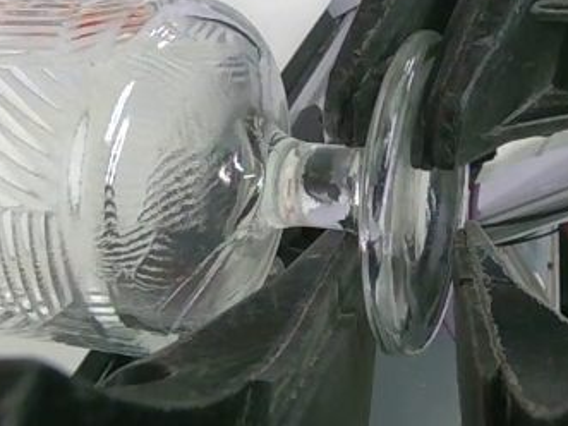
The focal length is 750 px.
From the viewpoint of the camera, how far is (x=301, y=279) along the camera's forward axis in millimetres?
111

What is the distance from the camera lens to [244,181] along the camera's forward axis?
5.58 inches

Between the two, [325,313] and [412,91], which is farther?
[412,91]

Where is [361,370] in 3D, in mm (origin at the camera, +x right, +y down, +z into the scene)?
(13, 25, 121)

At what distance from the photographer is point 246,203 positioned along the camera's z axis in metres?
0.143

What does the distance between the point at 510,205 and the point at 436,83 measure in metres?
0.771

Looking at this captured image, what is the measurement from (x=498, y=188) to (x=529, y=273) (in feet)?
0.555

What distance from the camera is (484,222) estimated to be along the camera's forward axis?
860mm

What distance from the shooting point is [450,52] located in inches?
4.71

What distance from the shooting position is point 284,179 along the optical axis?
143 mm

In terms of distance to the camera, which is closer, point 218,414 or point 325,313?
point 218,414

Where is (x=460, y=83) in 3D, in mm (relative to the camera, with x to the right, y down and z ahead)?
(28, -21, 116)

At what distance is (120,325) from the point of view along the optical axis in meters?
0.136

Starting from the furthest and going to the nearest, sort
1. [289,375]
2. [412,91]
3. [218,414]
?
1. [412,91]
2. [289,375]
3. [218,414]

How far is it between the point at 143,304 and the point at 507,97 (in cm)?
7.5

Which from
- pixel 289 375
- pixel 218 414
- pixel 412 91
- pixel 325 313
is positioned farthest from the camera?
pixel 412 91

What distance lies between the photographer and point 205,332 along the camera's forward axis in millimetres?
95

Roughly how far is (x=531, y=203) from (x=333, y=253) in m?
0.765

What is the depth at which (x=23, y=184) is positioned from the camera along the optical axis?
0.127m

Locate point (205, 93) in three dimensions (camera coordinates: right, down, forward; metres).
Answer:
(-0.013, -0.021, 0.134)

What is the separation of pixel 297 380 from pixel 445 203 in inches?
2.42

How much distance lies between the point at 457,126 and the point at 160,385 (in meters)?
0.065
